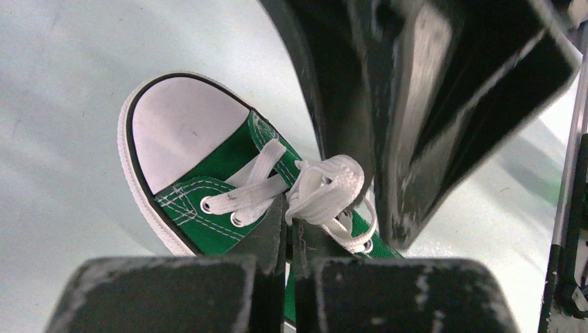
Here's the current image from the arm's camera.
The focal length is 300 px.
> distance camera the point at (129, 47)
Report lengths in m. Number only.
0.194
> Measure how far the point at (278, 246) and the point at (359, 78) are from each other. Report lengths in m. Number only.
0.075
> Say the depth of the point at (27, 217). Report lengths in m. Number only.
0.157
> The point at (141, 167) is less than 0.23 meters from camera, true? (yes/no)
Yes
